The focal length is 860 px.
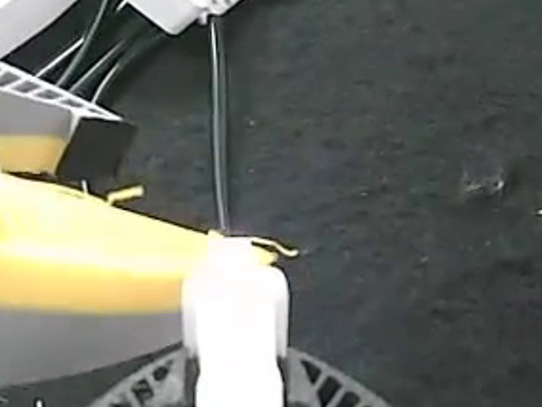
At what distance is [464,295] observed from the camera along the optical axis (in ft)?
0.728

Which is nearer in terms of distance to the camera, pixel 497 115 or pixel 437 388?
pixel 437 388

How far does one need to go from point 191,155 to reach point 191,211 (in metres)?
0.019

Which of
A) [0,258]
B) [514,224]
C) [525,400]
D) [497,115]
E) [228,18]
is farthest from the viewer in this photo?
[228,18]

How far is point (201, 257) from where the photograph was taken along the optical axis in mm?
135

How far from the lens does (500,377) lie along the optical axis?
20.9 centimetres

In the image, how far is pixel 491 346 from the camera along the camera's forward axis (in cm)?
21.3

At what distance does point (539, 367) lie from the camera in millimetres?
210

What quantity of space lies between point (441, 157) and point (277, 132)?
1.89 inches

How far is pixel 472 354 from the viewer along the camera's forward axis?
0.213 metres

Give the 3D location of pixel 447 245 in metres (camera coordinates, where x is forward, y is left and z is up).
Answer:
(0.231, -0.047, -0.011)

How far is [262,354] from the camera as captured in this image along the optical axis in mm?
123

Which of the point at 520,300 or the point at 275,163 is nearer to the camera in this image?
the point at 520,300

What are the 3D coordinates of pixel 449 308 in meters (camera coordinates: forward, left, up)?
(0.220, -0.046, -0.027)

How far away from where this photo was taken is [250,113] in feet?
0.849

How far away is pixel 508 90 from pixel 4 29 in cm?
15.0

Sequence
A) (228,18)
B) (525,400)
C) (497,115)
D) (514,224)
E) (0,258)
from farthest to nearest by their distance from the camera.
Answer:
(228,18)
(497,115)
(514,224)
(525,400)
(0,258)

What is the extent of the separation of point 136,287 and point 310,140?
0.453 ft

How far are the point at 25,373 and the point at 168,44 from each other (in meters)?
0.173

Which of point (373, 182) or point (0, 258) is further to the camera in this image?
point (373, 182)

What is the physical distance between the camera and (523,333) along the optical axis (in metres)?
0.215

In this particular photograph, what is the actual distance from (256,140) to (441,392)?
0.299ft

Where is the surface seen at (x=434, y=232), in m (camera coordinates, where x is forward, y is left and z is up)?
(0.233, -0.044, -0.008)
